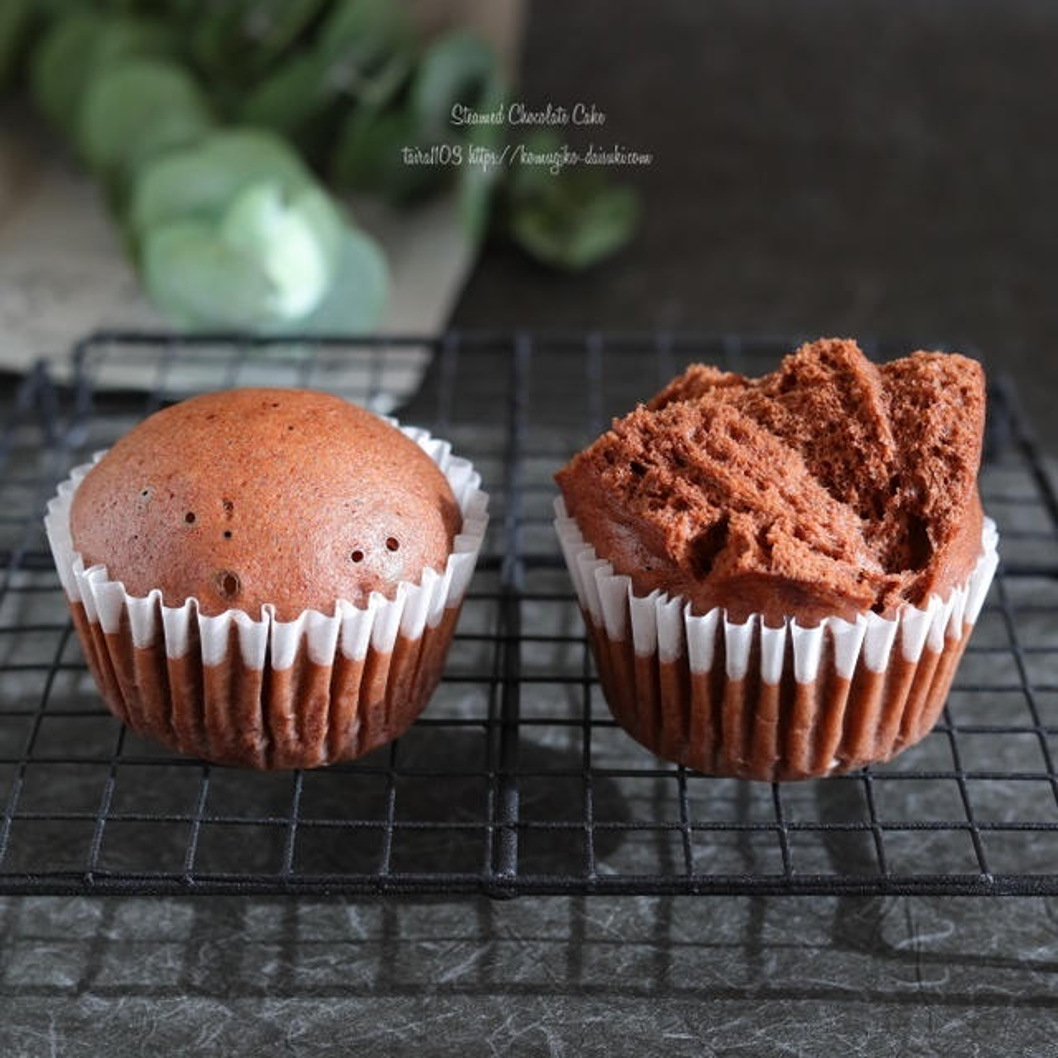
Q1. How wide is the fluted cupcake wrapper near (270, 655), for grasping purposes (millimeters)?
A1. 57

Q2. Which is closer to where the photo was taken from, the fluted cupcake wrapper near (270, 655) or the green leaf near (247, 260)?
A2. fluted cupcake wrapper

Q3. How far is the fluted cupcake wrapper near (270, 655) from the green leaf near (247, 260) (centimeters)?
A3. 15.4

